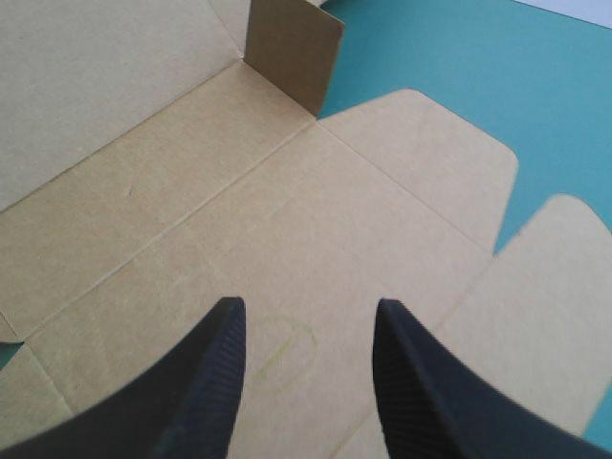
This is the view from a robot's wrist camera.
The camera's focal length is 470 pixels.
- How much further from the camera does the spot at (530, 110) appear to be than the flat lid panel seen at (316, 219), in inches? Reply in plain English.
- My estimate is 2.8 inches.
